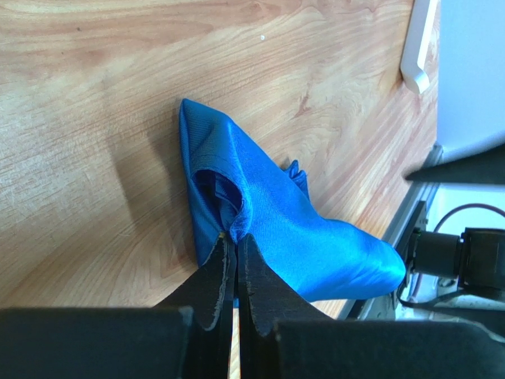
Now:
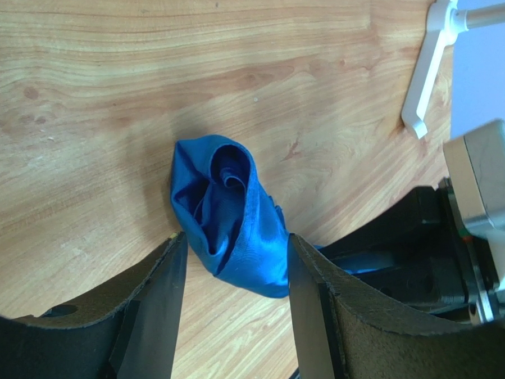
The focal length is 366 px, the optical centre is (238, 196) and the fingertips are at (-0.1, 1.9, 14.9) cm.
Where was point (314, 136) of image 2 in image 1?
[324, 89]
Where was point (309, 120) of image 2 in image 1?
[318, 69]
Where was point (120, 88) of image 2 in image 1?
[85, 3]
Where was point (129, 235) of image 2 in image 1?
[117, 226]
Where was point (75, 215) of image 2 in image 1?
[32, 200]
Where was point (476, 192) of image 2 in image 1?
out of view
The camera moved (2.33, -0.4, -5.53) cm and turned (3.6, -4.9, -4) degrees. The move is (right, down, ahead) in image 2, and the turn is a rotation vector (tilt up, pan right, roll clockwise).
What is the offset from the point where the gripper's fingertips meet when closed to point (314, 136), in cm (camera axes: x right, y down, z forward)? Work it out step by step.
In image 1: (324, 89)
Lens distortion: small
Corrected for the turn = (324, 89) rotated by (-3.6, 4.9, 4) degrees = (363, 119)
Parallax in x = 363 - 314 = 49 px
Pixels from centre = 363 - 238 = 125 px
Depth = (focal length * move right - pixels from centre * move ahead) / parallax = (366 * 2.33 - 125 * (-5.53)) / 49 = (852.78 - (-691.25)) / 49 = 1544.03 / 49 = 31.5 cm
Right of the camera = (x - centre x) * depth / focal length = (314 - 238) * 31.5 / 366 = 6.5 cm
Down from the camera = (y - centre y) * depth / focal length = (136 - 196) * 31.5 / 366 = -5.2 cm
Offset = (right, down, depth) - fingertips = (6.5, -5.2, 31.5) - (-0.1, 1.9, 14.9) = (6.6, -7.1, 16.6) cm
Would the fingertips close on that exact spot? no
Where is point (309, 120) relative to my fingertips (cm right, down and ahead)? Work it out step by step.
In image 1: (318, 69)
Lens distortion: small
Corrected for the turn = (318, 69) rotated by (-3.6, 4.9, 4) degrees = (358, 99)
Parallax in x = 358 - 309 = 49 px
Pixels from centre = 358 - 238 = 120 px
Depth = (focal length * move right - pixels from centre * move ahead) / parallax = (366 * 2.33 - 120 * (-5.53)) / 49 = (852.78 - (-663.6)) / 49 = 1516.38 / 49 = 30.9 cm
Right of the camera = (x - centre x) * depth / focal length = (309 - 238) * 30.9 / 366 = 6.0 cm
Down from the camera = (y - centre y) * depth / focal length = (120 - 196) * 30.9 / 366 = -6.4 cm
Offset = (right, down, depth) - fingertips = (6.0, -6.4, 30.9) - (-0.1, 1.9, 14.9) = (6.1, -8.3, 16.0) cm
Would the fingertips close on that exact spot? no
